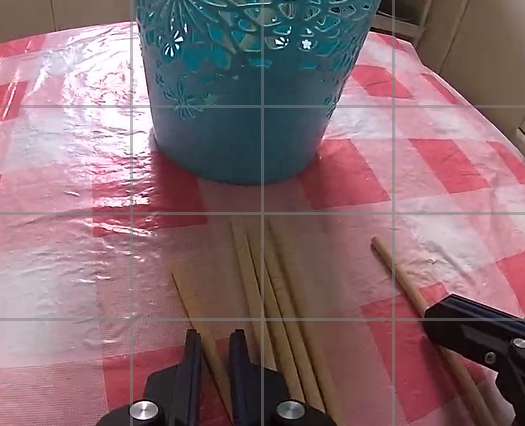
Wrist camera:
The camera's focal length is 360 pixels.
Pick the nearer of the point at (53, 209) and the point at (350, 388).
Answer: the point at (350, 388)
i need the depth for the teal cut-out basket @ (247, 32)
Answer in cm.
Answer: around 11.9cm
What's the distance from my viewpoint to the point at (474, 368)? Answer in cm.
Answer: around 13.9cm
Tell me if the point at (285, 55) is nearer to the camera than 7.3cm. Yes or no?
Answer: no
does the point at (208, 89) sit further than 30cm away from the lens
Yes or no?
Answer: no
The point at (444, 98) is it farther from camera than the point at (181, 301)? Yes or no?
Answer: yes
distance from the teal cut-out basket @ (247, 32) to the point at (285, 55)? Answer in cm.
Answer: around 1.8cm
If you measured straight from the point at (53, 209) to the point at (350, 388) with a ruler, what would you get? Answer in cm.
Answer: around 15.9cm
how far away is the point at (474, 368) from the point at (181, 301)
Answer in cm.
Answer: around 14.4cm
